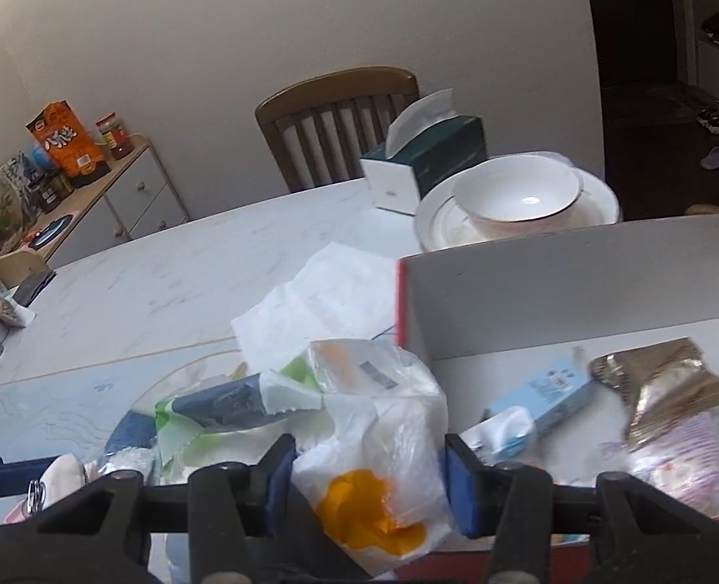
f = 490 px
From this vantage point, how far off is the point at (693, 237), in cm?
~29.4 centimetres
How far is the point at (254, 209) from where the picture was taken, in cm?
~73.8 centimetres
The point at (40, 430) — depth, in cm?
~49.5 centimetres
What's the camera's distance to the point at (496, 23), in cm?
~108.7 centimetres
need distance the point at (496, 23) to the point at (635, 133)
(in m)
~1.476 metres
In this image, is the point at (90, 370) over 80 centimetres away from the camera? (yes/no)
no
